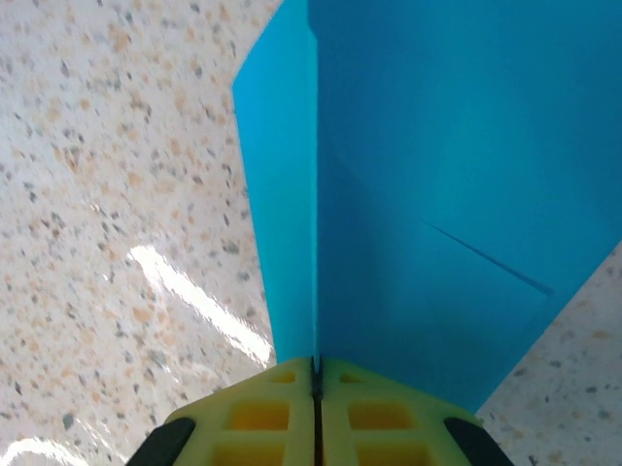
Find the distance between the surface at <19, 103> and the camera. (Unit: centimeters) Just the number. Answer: 11.0
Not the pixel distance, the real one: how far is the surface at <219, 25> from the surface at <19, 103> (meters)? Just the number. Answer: 0.064
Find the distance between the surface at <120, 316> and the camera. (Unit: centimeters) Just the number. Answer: 10.8
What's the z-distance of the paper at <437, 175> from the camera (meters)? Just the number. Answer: 0.093
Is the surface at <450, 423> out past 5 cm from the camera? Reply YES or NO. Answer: YES
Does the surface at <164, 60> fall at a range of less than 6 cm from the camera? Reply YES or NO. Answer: NO
